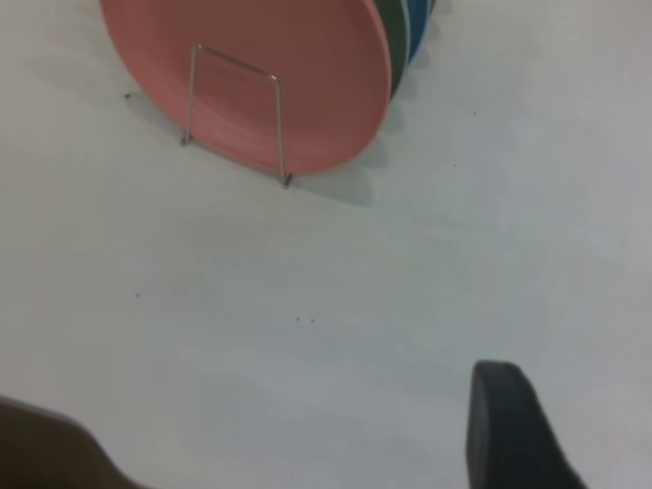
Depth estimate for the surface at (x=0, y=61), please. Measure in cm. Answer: Roughly 53.2 cm.
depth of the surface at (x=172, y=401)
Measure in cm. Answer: About 41.6 cm from the camera.
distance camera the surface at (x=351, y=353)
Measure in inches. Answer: Somewhere near 17.5 in.
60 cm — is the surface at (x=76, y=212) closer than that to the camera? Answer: Yes
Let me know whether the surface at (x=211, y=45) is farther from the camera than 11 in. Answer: Yes
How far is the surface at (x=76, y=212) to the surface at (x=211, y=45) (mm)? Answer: Just about 148 mm.
